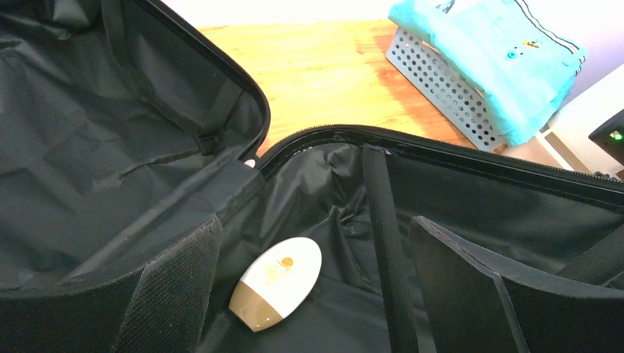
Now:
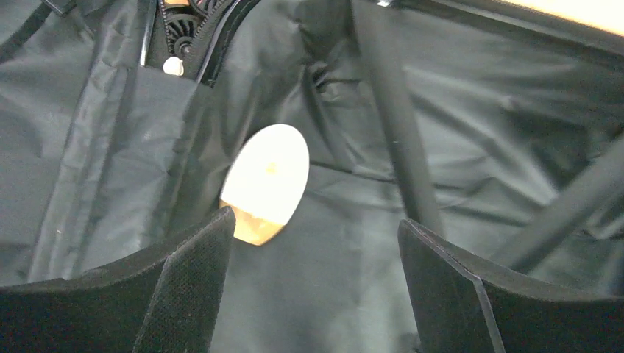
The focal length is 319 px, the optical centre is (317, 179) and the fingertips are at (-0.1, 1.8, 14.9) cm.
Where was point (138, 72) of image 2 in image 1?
[231, 160]
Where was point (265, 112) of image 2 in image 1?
[295, 228]
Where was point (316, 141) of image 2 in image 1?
[331, 263]
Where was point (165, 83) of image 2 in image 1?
[242, 168]
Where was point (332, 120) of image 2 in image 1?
[349, 248]
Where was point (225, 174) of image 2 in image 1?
[252, 261]
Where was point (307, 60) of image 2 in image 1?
[336, 199]
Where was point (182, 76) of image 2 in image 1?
[252, 167]
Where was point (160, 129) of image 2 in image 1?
[227, 187]
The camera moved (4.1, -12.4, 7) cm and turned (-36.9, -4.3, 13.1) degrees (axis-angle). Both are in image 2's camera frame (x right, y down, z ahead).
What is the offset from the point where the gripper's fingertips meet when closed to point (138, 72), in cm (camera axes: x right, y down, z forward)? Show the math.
Same point in image 1: (231, 160)
Lens distortion: small
Corrected for the turn = (231, 160) rotated by (36.9, 4.3, -13.1) degrees = (206, -59)
Disparity in y = -59 - 72 = -131 px
Pixels from centre = -59 - 179 = -238 px
Depth = (focal length × move down - pixels from centre × move ahead) / disparity = (319 × (-12.4) - (-238) × 7) / (-131) = (-3955.6 - (-1666)) / (-131) = -2289.6 / (-131) = 17.5 cm
Right of the camera ≈ -9.9 cm
Down from the camera ≈ -6.0 cm
Offset = (right, down, depth) - fingertips = (-9.9, -6.0, 17.5) - (-0.1, 1.8, 14.9) = (-9.8, -7.8, 2.6) cm
Is that point where the fingertips would close? no
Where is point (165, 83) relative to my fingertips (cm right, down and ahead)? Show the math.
Same point in image 1: (242, 168)
Lens distortion: small
Corrected for the turn = (242, 168) rotated by (36.9, 4.3, -13.1) degrees = (223, -51)
Disparity in y = -51 - 83 = -134 px
Pixels from centre = -51 - 179 = -230 px
Depth = (focal length × move down - pixels from centre × move ahead) / disparity = (319 × (-12.4) - (-230) × 7) / (-134) = (-3955.6 - (-1610)) / (-134) = -2345.6 / (-134) = 17.5 cm
Right of the camera ≈ -8.5 cm
Down from the camera ≈ -5.3 cm
Offset = (right, down, depth) - fingertips = (-8.5, -5.3, 17.5) - (-0.1, 1.8, 14.9) = (-8.4, -7.1, 2.6) cm
Is that point where the fingertips would close? no
